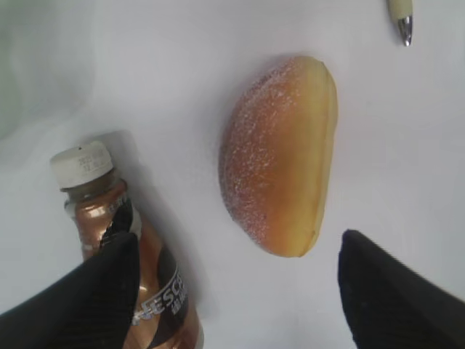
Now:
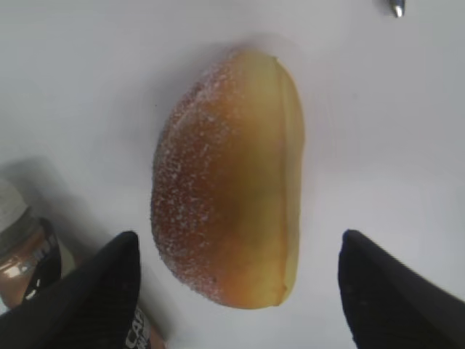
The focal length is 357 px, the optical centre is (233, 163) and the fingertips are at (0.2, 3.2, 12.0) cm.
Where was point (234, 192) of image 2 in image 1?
[290, 146]
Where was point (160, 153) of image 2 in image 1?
[238, 118]
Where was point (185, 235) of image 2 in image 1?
[251, 176]
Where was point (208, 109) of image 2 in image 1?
[278, 88]
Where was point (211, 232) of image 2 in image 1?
[269, 175]
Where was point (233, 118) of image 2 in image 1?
[295, 95]
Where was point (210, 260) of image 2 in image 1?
[265, 198]
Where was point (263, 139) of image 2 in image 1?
[313, 112]
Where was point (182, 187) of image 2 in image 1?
[254, 140]
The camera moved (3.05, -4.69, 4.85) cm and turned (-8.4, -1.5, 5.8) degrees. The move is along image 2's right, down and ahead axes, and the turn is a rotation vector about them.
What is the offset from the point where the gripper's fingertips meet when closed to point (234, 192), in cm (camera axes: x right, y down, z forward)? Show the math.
Match in image 1: (290, 146)
Lens distortion: small
Without the rotation = (290, 146) rotated by (8.4, 1.5, -5.8) degrees = (296, 86)
Disparity in y = 86 - 192 = -106 px
Pixels from centre = 86 - 163 = -77 px
Depth = (focal length * move down - pixels from centre * move ahead) / disparity = (357 * (-4.69) - (-77) * 4.85) / (-106) = (-1674.33 - (-373.45)) / (-106) = -1300.88 / (-106) = 12.3 cm
Right of the camera = (x - centre x) * depth / focal length = (234 - 233) * 12.3 / 357 = 0.0 cm
Down from the camera = (y - centre y) * depth / focal length = (192 - 163) * 12.3 / 357 = 1.0 cm
From the fingertips = (right, down, depth) - fingertips = (0.0, 1.0, 12.3) - (0.2, 3.2, 12.0) = (-0.2, -2.2, 0.3) cm
Between the fingers? no
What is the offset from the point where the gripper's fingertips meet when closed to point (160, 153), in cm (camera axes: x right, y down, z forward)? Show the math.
Match in image 1: (238, 118)
Lens distortion: small
Without the rotation = (238, 118) rotated by (8.4, 1.5, -5.8) degrees = (240, 63)
Disparity in y = 63 - 153 = -90 px
Pixels from centre = 63 - 163 = -100 px
Depth = (focal length * move down - pixels from centre * move ahead) / disparity = (357 * (-4.69) - (-100) * 4.85) / (-90) = (-1674.33 - (-485)) / (-90) = -1189.33 / (-90) = 13.2 cm
Right of the camera = (x - centre x) * depth / focal length = (160 - 233) * 13.2 / 357 = -2.7 cm
Down from the camera = (y - centre y) * depth / focal length = (153 - 163) * 13.2 / 357 = -0.4 cm
From the fingertips = (right, down, depth) - fingertips = (-2.7, -0.4, 13.2) - (0.2, 3.2, 12.0) = (-2.9, -3.6, 1.2) cm
Between the fingers? no
